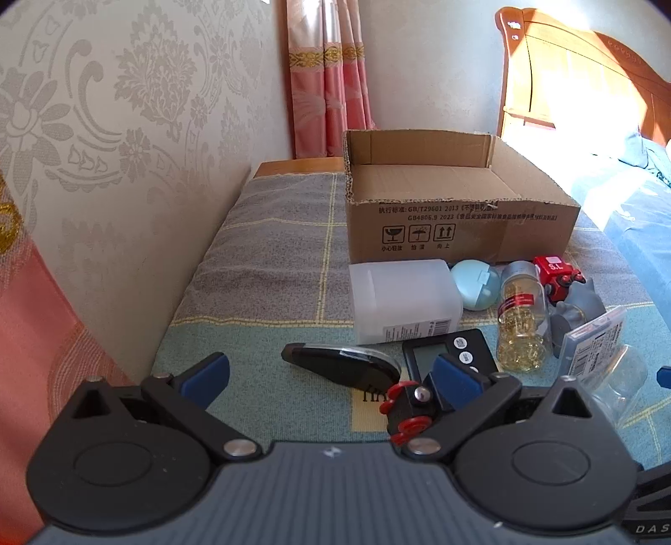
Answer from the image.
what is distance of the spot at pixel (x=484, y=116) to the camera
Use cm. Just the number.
129.5
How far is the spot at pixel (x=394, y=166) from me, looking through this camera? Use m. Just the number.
0.466
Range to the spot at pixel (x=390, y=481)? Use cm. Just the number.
4.9
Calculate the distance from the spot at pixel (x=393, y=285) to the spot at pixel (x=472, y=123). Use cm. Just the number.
151.9
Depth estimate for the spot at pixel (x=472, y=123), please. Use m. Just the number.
1.330
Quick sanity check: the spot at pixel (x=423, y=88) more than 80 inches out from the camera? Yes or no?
no
